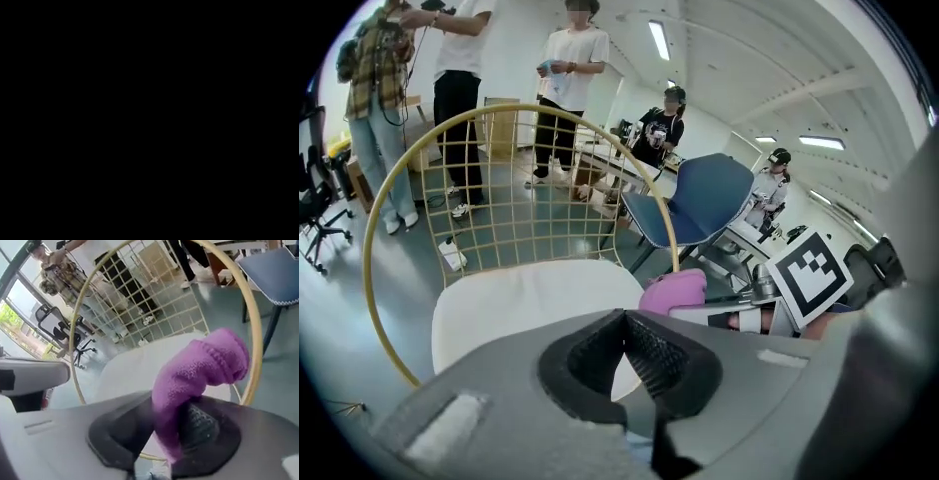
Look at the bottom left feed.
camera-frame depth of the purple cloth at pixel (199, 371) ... 73 mm
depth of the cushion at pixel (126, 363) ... 397 mm
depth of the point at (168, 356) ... 301 mm
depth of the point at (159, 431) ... 98 mm
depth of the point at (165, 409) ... 86 mm
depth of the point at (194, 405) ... 77 mm
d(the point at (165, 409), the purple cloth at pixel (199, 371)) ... 38 mm
